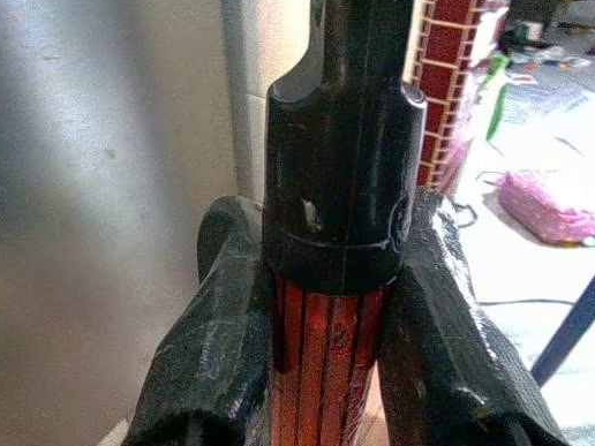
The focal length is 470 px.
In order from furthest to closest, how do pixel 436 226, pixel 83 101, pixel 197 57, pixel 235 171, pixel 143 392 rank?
pixel 235 171 > pixel 197 57 > pixel 83 101 > pixel 436 226 > pixel 143 392

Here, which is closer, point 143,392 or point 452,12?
point 143,392

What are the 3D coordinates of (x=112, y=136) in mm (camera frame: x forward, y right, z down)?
(573, -230, -107)

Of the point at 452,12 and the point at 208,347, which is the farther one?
the point at 452,12

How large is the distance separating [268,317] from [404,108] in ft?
0.117

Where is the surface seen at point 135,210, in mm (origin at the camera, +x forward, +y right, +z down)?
(650, -228, -18)

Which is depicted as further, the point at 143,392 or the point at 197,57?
the point at 197,57

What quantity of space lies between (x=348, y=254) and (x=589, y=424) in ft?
3.372

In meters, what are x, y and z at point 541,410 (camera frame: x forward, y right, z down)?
(0.058, 0.030, 0.023)

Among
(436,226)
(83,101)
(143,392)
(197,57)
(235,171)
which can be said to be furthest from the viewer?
(235,171)

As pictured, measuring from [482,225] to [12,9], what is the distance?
1202mm

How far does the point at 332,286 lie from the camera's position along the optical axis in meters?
0.071

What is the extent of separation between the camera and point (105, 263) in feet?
2.074

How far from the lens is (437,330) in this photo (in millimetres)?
63

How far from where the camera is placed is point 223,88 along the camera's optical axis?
0.736 metres

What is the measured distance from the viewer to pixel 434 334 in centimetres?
6.2

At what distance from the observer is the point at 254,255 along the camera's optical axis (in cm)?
8.0

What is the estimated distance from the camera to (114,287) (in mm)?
663

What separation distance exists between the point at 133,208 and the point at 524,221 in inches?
42.43

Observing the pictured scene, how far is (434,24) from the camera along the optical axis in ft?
1.998

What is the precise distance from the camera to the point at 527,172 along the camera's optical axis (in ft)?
4.328

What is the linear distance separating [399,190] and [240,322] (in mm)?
29
